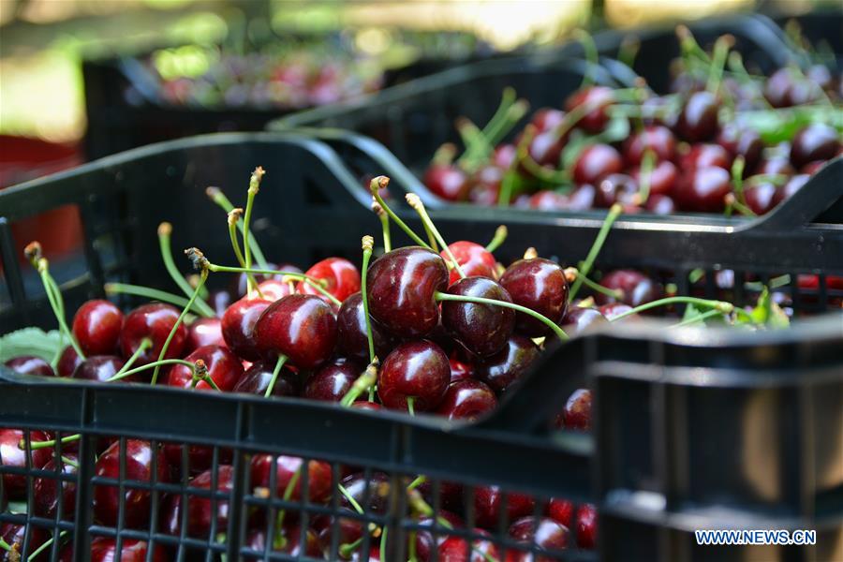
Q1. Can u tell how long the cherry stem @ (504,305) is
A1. 0.039 m.

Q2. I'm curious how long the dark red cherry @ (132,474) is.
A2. 0.024 m.

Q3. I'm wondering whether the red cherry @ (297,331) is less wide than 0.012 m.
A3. No.

